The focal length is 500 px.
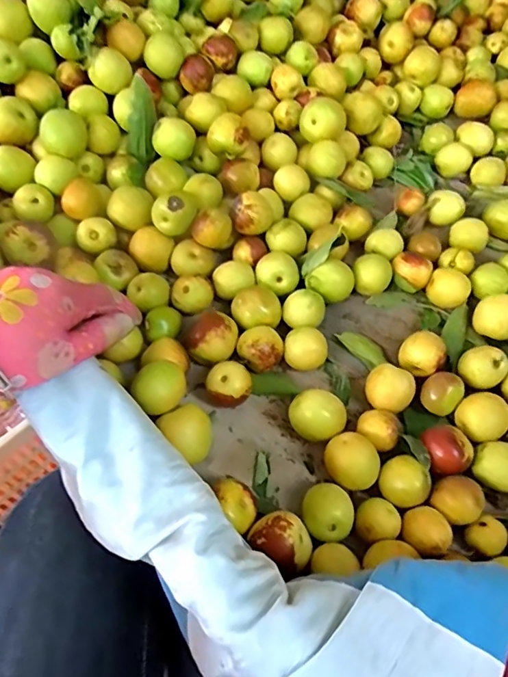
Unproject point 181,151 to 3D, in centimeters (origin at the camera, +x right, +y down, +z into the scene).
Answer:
(-6.6, -16.9, 44.8)

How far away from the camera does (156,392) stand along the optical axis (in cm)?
34.1

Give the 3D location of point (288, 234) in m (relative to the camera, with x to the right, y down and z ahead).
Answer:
(0.030, -0.091, 0.435)

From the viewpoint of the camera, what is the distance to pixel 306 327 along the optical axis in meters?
0.391

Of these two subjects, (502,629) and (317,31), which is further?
(317,31)

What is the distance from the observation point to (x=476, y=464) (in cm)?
34.6

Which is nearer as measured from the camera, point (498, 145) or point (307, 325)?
point (307, 325)

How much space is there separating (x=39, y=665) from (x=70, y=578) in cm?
5.4

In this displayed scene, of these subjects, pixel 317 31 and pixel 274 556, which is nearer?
pixel 274 556

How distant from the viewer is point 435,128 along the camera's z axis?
20.29 inches

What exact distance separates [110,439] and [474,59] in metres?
0.580

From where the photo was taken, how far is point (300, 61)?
0.504 metres

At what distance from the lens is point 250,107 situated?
1.589 feet

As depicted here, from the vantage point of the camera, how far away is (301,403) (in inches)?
13.91

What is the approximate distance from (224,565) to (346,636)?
2.52 inches

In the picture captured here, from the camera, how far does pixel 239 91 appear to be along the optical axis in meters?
0.478

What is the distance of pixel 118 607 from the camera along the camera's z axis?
0.360 meters

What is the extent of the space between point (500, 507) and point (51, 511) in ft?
1.079

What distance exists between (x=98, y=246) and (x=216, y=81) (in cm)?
20.2

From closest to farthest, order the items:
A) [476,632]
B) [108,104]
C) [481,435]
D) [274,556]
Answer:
[476,632] < [274,556] < [481,435] < [108,104]

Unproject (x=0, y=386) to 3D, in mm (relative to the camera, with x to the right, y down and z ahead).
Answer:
(-143, 27, 278)

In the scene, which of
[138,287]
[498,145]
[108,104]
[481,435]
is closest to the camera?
[481,435]

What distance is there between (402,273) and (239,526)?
250mm
